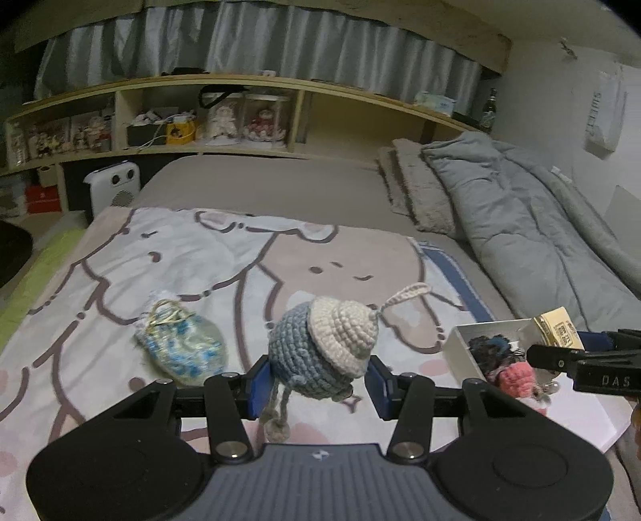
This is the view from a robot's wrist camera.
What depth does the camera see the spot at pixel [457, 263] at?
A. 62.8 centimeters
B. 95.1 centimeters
A
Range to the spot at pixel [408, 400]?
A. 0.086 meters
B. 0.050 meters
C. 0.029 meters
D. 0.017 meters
A
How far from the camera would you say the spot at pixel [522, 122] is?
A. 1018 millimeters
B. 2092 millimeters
A
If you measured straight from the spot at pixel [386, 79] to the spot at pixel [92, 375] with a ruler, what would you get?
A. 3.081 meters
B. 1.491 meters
B
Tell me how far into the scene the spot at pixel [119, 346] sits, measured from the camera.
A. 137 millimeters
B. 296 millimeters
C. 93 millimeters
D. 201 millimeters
B
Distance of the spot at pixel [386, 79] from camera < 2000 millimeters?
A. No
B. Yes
B
